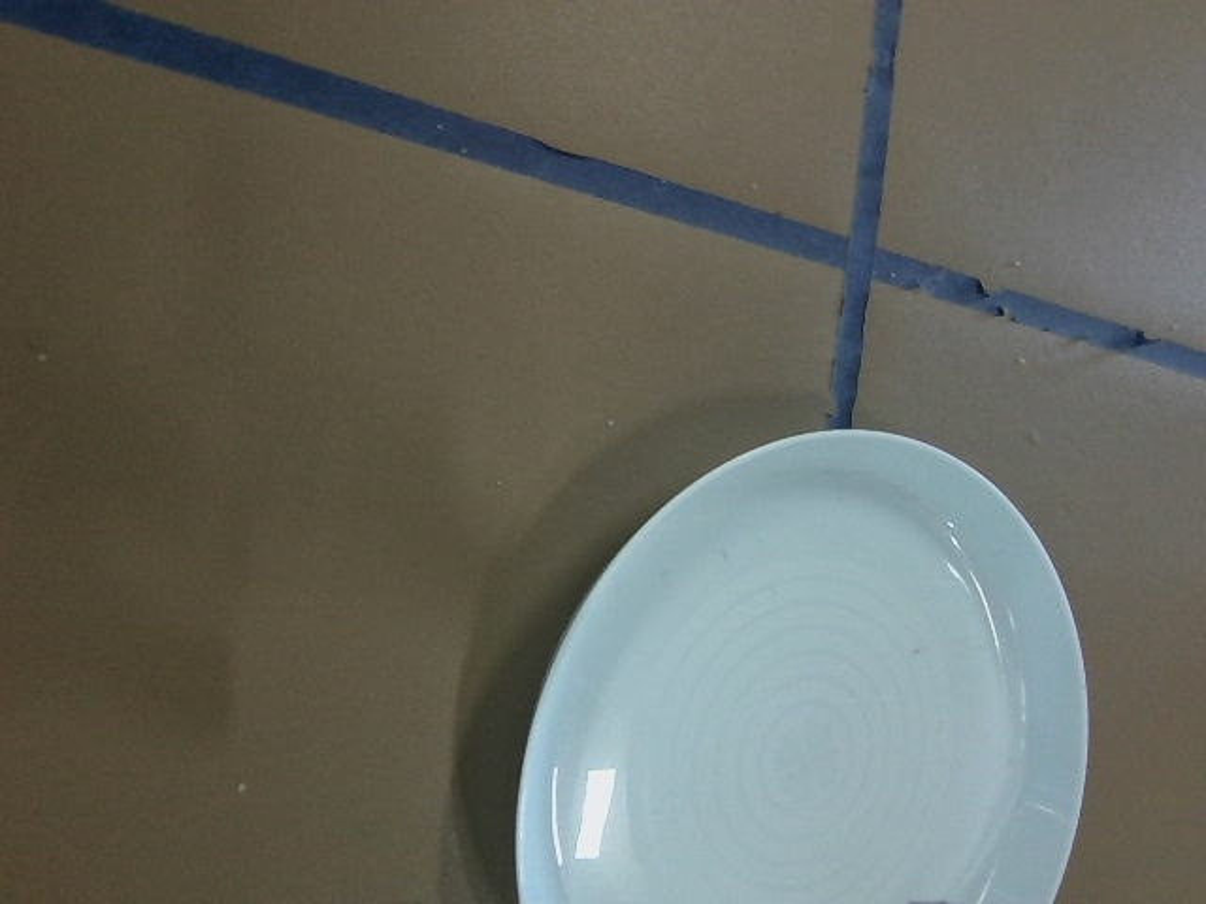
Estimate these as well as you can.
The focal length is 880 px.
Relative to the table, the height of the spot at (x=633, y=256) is 0.000 meters.
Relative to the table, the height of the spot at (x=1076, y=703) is 0.018 meters.
